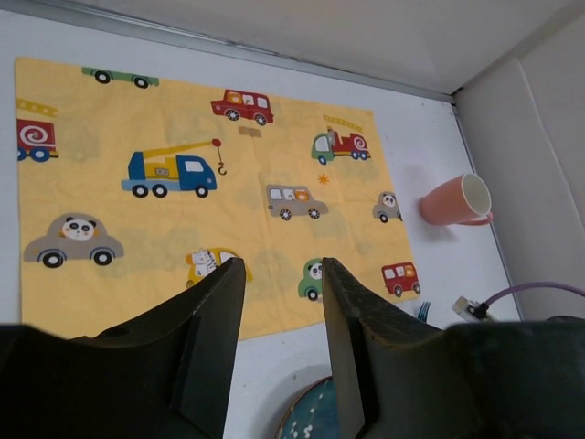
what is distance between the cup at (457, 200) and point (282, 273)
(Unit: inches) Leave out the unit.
13.3
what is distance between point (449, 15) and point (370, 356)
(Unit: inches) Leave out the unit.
29.6
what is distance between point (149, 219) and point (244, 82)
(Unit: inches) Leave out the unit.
10.8
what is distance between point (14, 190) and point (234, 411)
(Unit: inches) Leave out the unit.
13.5
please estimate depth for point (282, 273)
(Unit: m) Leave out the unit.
0.503
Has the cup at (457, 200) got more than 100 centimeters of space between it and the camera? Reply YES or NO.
NO.
